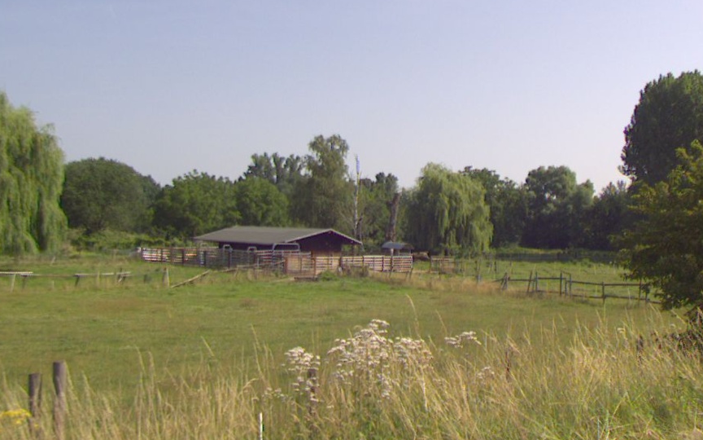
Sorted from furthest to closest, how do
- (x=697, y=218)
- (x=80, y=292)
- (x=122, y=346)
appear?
(x=80, y=292), (x=122, y=346), (x=697, y=218)

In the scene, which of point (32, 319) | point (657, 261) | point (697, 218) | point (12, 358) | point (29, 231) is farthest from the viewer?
point (29, 231)

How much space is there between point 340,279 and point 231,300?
1874 centimetres

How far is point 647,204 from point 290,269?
56209mm

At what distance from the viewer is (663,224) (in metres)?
13.7

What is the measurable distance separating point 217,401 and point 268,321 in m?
16.4

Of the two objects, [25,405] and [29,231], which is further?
[29,231]

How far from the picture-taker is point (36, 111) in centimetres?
6374

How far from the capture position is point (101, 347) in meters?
22.9

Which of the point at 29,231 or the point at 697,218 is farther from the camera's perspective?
the point at 29,231

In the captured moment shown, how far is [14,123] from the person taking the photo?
194ft

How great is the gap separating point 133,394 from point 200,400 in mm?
1823

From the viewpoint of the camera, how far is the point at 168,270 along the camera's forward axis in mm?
64045

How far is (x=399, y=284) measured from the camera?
186ft

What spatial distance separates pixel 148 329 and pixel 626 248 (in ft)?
59.8

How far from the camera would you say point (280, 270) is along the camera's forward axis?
2615 inches

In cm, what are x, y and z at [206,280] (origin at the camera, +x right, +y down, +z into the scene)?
(-1010, 412, 5673)

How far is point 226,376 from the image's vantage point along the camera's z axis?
18.1m

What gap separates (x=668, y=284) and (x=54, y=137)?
54274 mm

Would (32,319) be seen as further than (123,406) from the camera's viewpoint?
Yes

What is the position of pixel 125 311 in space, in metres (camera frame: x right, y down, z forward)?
(-9.43, 3.74, 34.16)

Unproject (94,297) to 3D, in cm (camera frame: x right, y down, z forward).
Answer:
(-1270, 374, 4045)

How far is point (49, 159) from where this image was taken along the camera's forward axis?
60.3 metres
